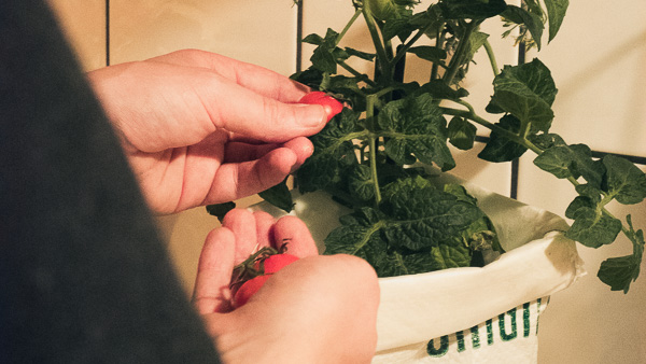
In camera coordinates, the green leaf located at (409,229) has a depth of 40.3 cm.
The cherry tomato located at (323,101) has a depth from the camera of 43.4 cm.
